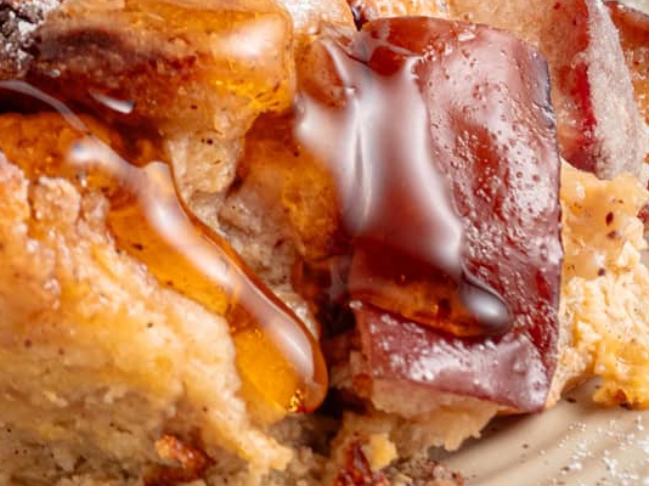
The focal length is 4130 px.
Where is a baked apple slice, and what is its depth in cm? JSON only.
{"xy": [483, 205], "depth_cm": 32.1}
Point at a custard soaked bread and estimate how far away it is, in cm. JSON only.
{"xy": [118, 151], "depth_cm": 31.6}
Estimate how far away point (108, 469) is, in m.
0.318
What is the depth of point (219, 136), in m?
0.319
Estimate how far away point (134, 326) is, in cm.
30.8
